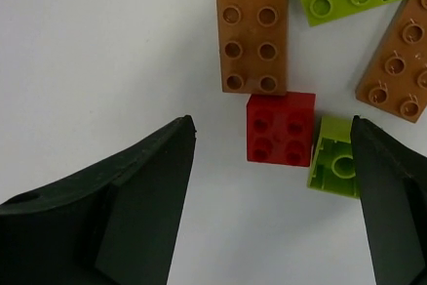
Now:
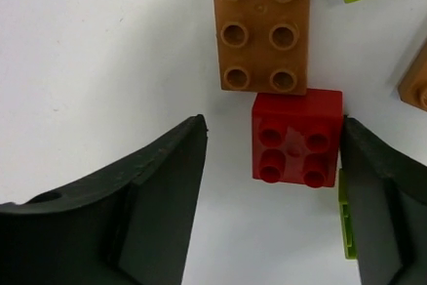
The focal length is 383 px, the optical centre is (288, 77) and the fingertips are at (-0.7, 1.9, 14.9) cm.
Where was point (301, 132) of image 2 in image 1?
[284, 123]
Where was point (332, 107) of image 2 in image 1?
[306, 105]
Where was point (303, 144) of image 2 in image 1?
[285, 133]
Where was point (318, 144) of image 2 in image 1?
[296, 132]
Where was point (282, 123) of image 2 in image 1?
[269, 117]
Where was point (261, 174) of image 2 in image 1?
[253, 156]
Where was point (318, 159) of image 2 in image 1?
[296, 144]
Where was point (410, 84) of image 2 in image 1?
[362, 86]
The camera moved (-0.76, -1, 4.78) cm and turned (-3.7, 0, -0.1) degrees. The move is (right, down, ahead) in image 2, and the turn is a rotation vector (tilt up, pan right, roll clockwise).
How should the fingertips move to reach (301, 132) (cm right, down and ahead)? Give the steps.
Match in image 1: (284, 123)
Lens distortion: small
With the camera's turn undone = (284, 123) rotated by (3.7, 0, 0.1) degrees = (284, 98)
Shift in y = 98 − 132 = -34 px
Pixels from centre = 98 − 77 = 21 px
Depth = (focal length × move down − pixels from centre × move ahead) / shift = (383 × (-1) − 21 × 4.78) / (-34) = (-383 − 100.38) / (-34) = -483.38 / (-34) = 14.2 cm
Right of the camera = (x − centre x) × depth / focal length = (301 − 288) × 14.2 / 383 = 0.5 cm
Down from the camera = (y − centre y) × depth / focal length = (132 − 77) × 14.2 / 383 = 2.0 cm
Offset = (right, down, depth) − fingertips = (0.5, 2.0, 14.2) − (-0.7, 1.9, 14.9) = (1.2, 0.1, -0.7) cm
Between the fingers? yes
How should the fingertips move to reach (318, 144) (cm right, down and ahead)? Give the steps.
Match in image 1: (296, 132)
Lens distortion: small
With the camera's turn undone = (296, 132) rotated by (3.7, 0, 0.1) degrees = (296, 107)
Shift in y = 107 − 144 = -37 px
Pixels from centre = 107 − 77 = 30 px
Depth = (focal length × move down − pixels from centre × move ahead) / shift = (383 × (-1) − 30 × 4.78) / (-37) = (-383 − 143.4) / (-37) = -526.4 / (-37) = 14.2 cm
Right of the camera = (x − centre x) × depth / focal length = (318 − 288) × 14.2 / 383 = 1.1 cm
Down from the camera = (y − centre y) × depth / focal length = (144 − 77) × 14.2 / 383 = 2.5 cm
Offset = (right, down, depth) − fingertips = (1.1, 2.5, 14.2) − (-0.7, 1.9, 14.9) = (1.8, 0.6, -0.7) cm
Between the fingers? yes
